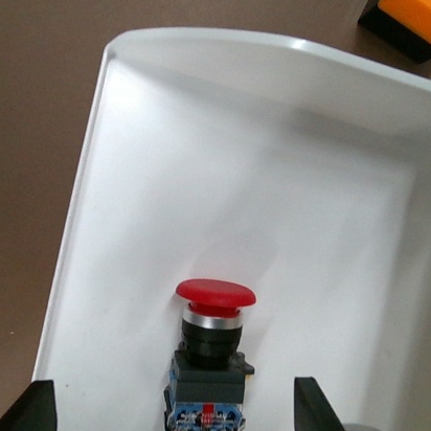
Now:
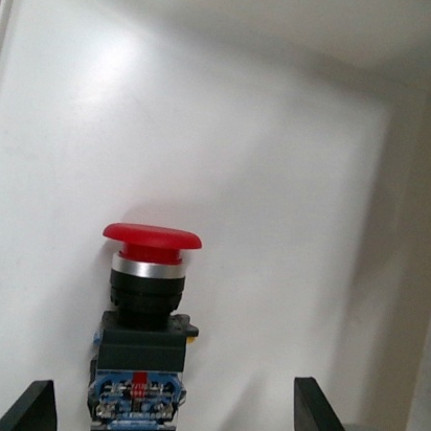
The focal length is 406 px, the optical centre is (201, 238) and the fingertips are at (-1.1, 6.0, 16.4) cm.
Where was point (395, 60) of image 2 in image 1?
[419, 130]
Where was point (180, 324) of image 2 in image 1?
[238, 362]
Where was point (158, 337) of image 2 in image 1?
[222, 375]
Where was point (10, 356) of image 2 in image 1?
[100, 387]
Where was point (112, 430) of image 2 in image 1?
out of view
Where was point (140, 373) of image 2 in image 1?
[208, 405]
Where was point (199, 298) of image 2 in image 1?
[253, 339]
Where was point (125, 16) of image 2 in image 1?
[187, 106]
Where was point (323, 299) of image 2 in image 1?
[358, 337]
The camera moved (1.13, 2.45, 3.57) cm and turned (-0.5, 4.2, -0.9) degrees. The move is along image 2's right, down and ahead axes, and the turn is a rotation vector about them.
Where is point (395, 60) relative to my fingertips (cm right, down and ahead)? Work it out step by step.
Match in image 1: (419, 130)
Lens distortion: small
With the camera's turn undone = (419, 130) rotated by (0.5, -4.2, 0.9) degrees = (384, 133)
Disparity in y = 133 - 60 = 73 px
Pixels from centre = 133 - 238 = -105 px
Depth = (focal length * move down - pixels from centre * move ahead) / disparity = (406 * 2.45 - (-105) * 3.57) / 73 = (994.7 - (-374.85)) / 73 = 1369.55 / 73 = 18.8 cm
Right of the camera = (x - centre x) * depth / focal length = (395 - 201) * 18.8 / 406 = 9.0 cm
Down from the camera = (y - centre y) * depth / focal length = (60 - 238) * 18.8 / 406 = -8.2 cm
Offset = (right, down, depth) - fingertips = (9.0, -8.2, 18.8) - (-1.1, 6.0, 16.4) = (10.1, -14.2, 2.4) cm
Between the fingers? no
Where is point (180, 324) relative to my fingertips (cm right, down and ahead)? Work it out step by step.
Match in image 1: (238, 362)
Lens distortion: small
With the camera's turn undone = (238, 362) rotated by (0.5, -4.2, 0.9) degrees = (206, 358)
Disparity in y = 358 - 324 = 34 px
Pixels from centre = 358 - 238 = 120 px
Depth = (focal length * move down - pixels from centre * move ahead) / disparity = (406 * 2.45 - 120 * 3.57) / 34 = (994.7 - 428.4) / 34 = 566.3 / 34 = 16.7 cm
Right of the camera = (x - centre x) * depth / focal length = (180 - 201) * 16.7 / 406 = -0.9 cm
Down from the camera = (y - centre y) * depth / focal length = (324 - 238) * 16.7 / 406 = 3.5 cm
Offset = (right, down, depth) - fingertips = (-0.9, 3.5, 16.7) - (-1.1, 6.0, 16.4) = (0.2, -2.5, 0.3) cm
Between the fingers? no
